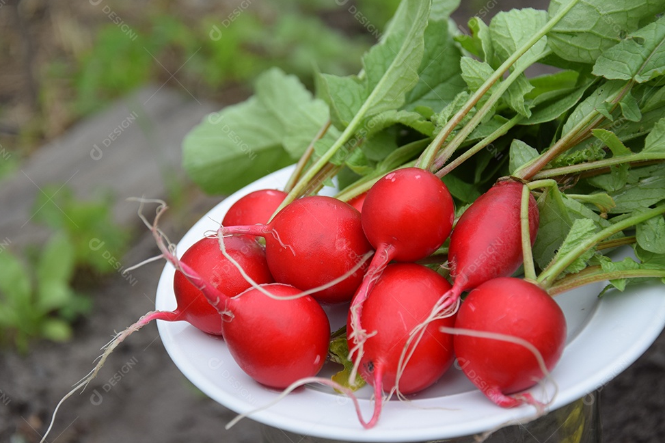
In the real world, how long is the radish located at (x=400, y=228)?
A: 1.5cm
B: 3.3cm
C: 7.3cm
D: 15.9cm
C: 7.3cm
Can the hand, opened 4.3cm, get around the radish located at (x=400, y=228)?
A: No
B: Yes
B: Yes
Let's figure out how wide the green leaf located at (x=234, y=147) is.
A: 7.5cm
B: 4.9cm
B: 4.9cm
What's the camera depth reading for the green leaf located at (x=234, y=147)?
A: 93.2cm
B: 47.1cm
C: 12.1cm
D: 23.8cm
B: 47.1cm
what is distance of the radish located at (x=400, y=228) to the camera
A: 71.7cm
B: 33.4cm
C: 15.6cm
B: 33.4cm
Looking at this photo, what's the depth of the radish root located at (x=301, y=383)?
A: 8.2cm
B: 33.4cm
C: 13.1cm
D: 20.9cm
B: 33.4cm
